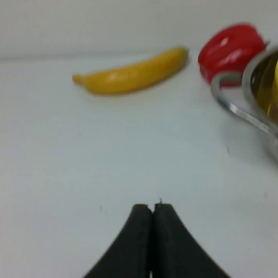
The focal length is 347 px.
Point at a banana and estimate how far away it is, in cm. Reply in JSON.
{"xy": [132, 73], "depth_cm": 47.6}
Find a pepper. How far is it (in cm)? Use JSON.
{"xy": [229, 48], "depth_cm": 45.0}
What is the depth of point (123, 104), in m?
0.46
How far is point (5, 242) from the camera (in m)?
0.29
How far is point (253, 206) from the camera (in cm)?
30.4
